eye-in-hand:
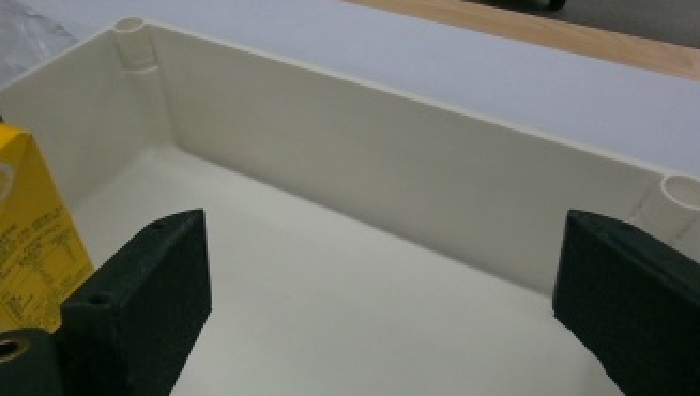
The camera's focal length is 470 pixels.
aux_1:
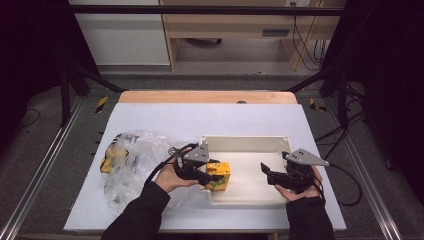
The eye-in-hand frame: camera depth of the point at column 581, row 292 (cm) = 9.0
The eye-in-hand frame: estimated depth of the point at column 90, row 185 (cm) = 26.8
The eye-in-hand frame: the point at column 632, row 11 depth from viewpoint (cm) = 172.5
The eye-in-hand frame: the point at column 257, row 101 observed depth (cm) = 24.9
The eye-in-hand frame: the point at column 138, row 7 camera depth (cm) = 44.7
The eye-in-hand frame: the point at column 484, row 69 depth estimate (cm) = 36.7
